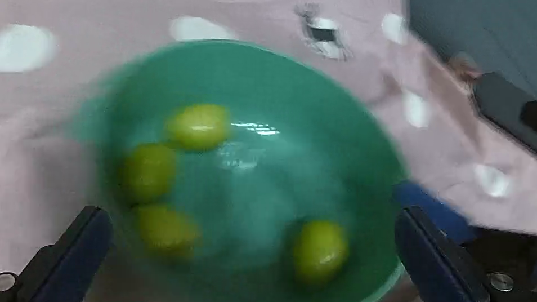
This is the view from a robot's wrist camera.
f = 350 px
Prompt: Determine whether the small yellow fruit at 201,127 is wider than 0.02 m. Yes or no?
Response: Yes

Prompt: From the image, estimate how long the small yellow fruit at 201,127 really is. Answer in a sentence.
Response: In the real world, the longest dimension of the small yellow fruit at 201,127 is about 0.050 m.

